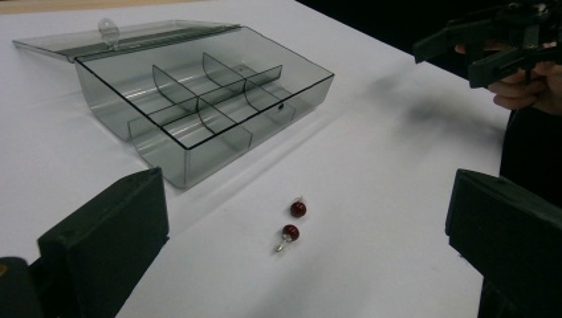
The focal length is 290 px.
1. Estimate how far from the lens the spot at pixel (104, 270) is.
~0.058 m
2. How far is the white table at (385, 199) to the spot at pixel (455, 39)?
~0.218 m
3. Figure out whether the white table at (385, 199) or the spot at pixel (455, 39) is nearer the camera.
the white table at (385, 199)
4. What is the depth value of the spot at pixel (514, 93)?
~0.322 m
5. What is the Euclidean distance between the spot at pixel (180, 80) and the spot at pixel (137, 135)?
~0.115 m
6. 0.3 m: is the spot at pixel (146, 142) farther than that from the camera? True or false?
false
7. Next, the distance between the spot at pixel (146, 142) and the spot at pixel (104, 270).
~0.146 m
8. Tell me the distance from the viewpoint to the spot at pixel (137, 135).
~0.194 m
